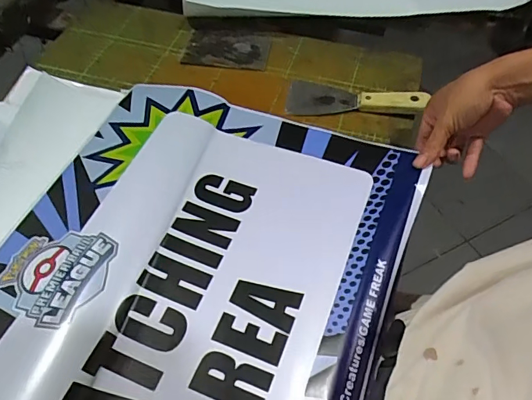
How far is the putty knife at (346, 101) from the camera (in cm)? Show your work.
Edge pixels: (286, 98), (429, 98)
Actual span parallel to the image plane ≈ 20.7 cm
Span in pixels = 429 − 286 = 143 px
Focal length ≈ 440 px
Depth = focal length × actual span ÷ span in pixels = 440 × 20.7 ÷ 143 = 63.7 cm
